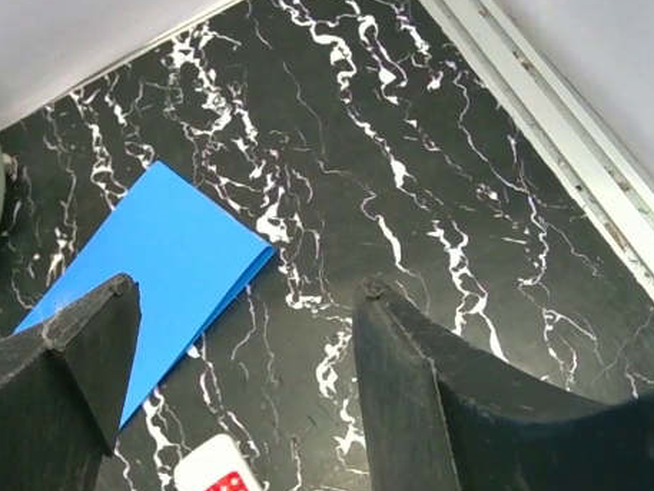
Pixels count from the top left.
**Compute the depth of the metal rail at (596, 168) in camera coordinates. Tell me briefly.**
About 21 inches from the camera.

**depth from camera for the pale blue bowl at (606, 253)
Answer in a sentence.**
I can't tell, because I don't see any pale blue bowl.

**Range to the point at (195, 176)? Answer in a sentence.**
The point at (195, 176) sits about 24 inches away.

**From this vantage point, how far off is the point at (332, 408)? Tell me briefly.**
20 inches or so.

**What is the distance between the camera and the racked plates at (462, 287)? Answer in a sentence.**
I'd need a view that shows the racked plates, and this one doesn't.

